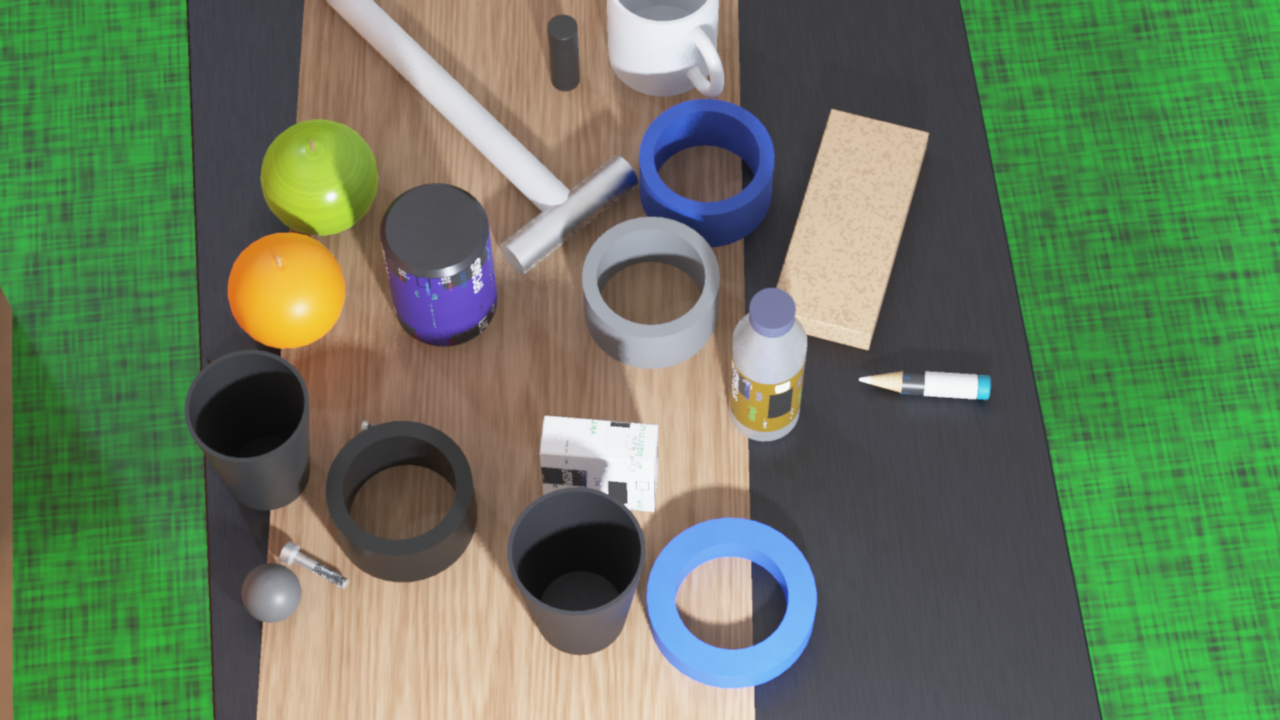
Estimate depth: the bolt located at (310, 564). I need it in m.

By my estimate, the bolt located at (310, 564) is 1.75 m from the camera.

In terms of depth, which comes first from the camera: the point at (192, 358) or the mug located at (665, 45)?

Looking at the point at (192, 358) and the mug located at (665, 45), the camera sits closer to the mug located at (665, 45).

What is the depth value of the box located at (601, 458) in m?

The box located at (601, 458) lies at roughly 1.71 m from the camera.

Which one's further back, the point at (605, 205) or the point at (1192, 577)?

Of the point at (605, 205) and the point at (1192, 577), the one farther from the camera is the point at (1192, 577).

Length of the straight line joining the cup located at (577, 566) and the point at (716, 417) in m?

The cup located at (577, 566) and the point at (716, 417) sit about 0.15 m from each other.

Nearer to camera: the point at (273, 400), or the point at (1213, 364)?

Comparing how far the point at (273, 400) and the point at (1213, 364) are from the camera, the nearer is the point at (273, 400).

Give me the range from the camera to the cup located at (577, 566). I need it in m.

The cup located at (577, 566) has a depth from the camera of 1.75 m.

